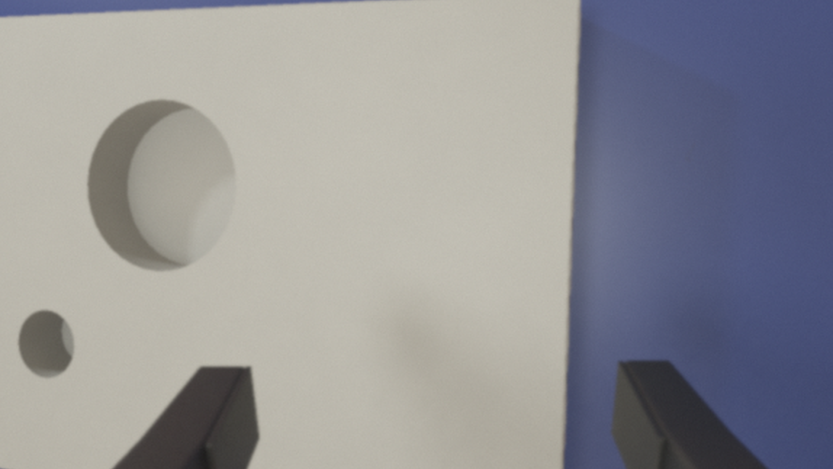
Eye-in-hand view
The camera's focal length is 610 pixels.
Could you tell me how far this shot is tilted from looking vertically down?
Around 16 deg
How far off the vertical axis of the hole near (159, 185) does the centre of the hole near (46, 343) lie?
Around 2.5 inches
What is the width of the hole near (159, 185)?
Around 2.0 inches
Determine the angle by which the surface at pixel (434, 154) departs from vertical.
Around 90 deg
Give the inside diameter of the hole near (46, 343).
Around 0.8 inches
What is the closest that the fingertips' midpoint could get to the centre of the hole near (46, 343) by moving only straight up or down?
Around 5.4 inches
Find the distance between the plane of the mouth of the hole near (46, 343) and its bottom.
Around 0.7 inches
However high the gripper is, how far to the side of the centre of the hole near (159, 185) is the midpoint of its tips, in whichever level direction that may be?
Around 4.1 inches
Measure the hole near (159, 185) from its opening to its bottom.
Around 0.7 inches
